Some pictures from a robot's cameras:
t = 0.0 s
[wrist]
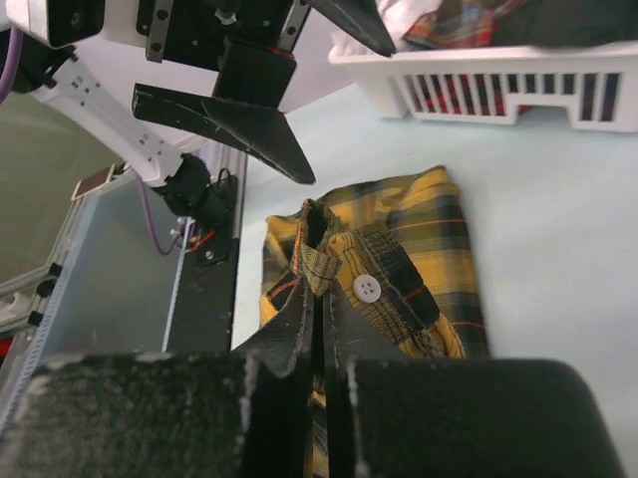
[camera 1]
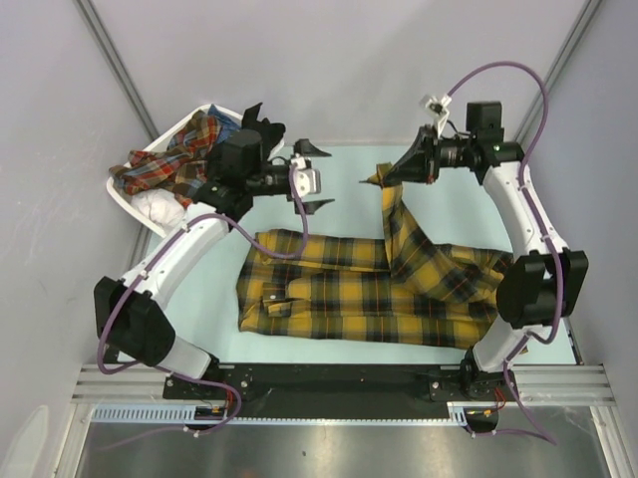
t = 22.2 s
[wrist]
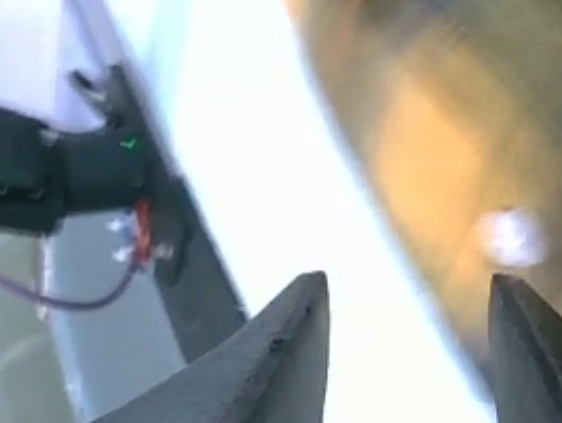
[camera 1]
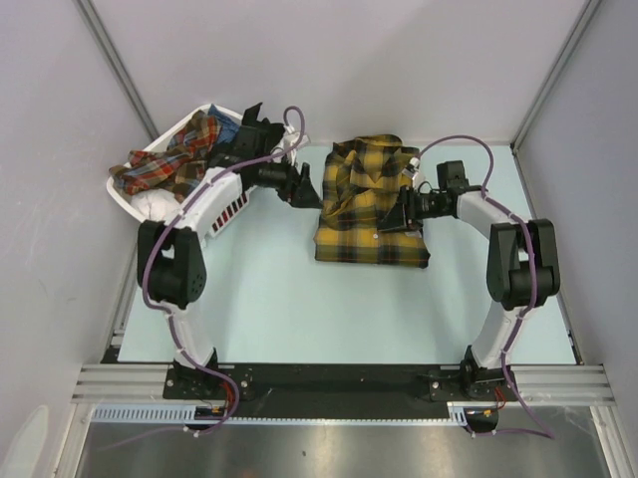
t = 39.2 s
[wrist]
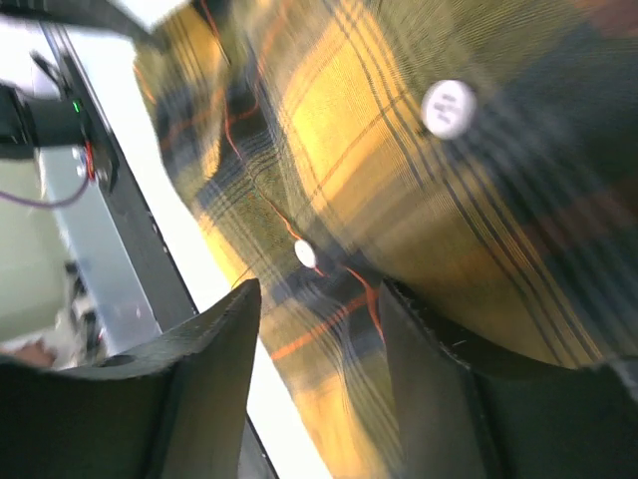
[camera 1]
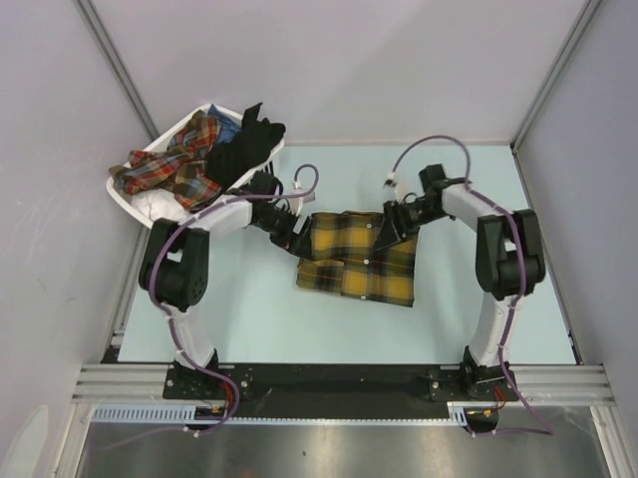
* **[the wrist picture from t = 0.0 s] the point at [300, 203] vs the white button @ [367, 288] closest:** the white button @ [367, 288]
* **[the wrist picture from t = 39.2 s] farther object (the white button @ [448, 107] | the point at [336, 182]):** the point at [336, 182]
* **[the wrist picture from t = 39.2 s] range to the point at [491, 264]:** 11.6 centimeters
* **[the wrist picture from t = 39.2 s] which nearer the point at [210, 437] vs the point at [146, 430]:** the point at [146, 430]
